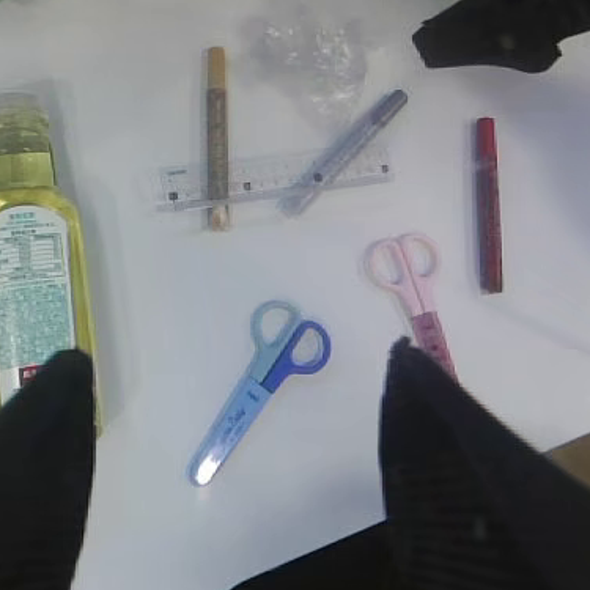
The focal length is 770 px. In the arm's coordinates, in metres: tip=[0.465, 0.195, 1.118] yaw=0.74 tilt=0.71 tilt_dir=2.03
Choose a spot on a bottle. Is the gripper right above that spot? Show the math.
Bottle: pixel (29, 254)
Where the gripper would land: (87, 429)
Gap right in the image: about -0.041 m
Gap up in the image: about 0.087 m
Image right, in the arm's axes = (cos(yaw), sin(yaw)) = (cos(0.74), sin(0.74)) = (0.738, 0.674)
Image up, in the arm's axes = (-sin(yaw), cos(yaw)) = (-0.674, 0.738)
Move = gap right * image right + gap up * image up = -0.041 * (0.738, 0.674) + 0.087 * (-0.674, 0.738) = (-0.089, 0.037) m
Target = tip + move = (0.465, 0.195) + (-0.089, 0.037) = (0.376, 0.232) m
Length of the move = sqrt((-0.089)^2 + 0.037^2) = 0.096 m
Lined up (within 0.02 m)? 0.096 >= 0.02, so no
